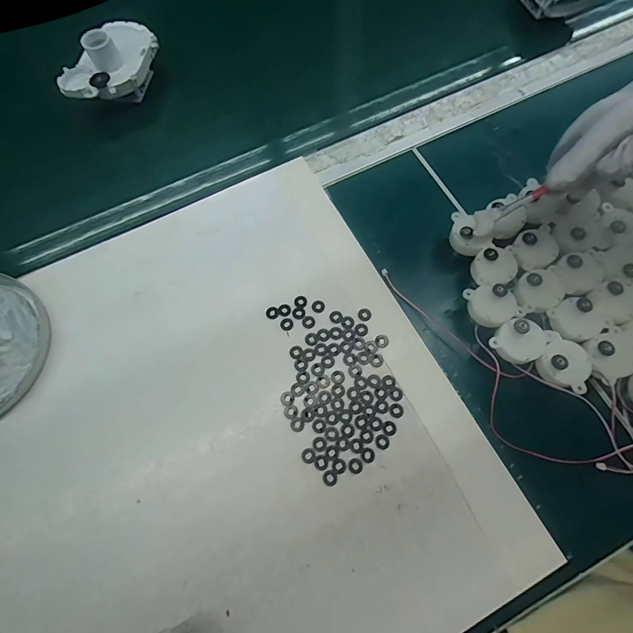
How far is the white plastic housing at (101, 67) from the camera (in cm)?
36.8
